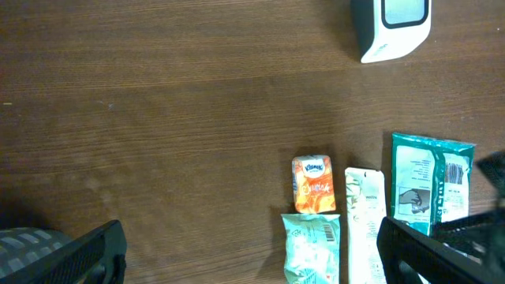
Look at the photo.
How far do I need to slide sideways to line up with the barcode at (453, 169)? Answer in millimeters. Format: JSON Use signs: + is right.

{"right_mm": 310}

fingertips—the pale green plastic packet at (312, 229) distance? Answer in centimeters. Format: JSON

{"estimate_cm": 27.5}

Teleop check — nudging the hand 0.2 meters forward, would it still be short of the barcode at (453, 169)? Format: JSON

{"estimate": true}

